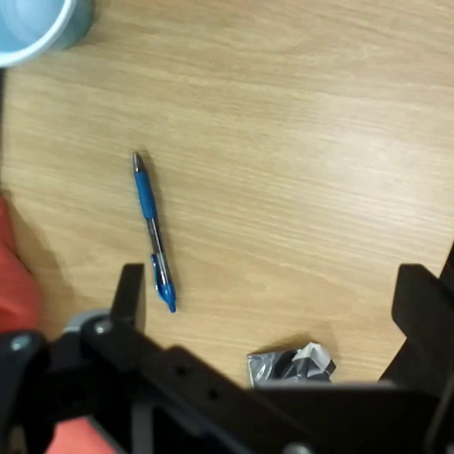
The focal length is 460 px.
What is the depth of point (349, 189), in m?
0.373
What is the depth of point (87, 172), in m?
0.371
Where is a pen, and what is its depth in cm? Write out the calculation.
Location: (165, 287)
Edges: (134, 152), (170, 312)
Size in pixels = sqrt((170 - 134)**2 + (312 - 152)**2) = 164 px
Actual size ~ 13.8 cm
Depth = focal length * actual size / size in pixels = 460 * 13.8 / 164 = 38.7 cm
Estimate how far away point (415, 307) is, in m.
0.146
